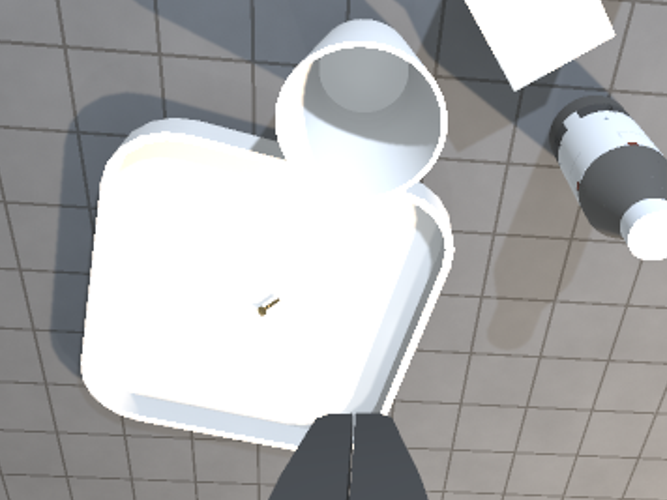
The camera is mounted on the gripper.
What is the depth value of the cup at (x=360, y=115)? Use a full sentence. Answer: Seen from the camera, the cup at (x=360, y=115) lies at a depth of 43.5 cm.
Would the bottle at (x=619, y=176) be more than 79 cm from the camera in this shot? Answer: no
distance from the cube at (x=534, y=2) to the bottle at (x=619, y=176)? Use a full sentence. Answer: Taking depth into account, the cube at (x=534, y=2) and the bottle at (x=619, y=176) are 10.2 cm apart.
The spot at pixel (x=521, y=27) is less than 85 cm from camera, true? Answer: yes
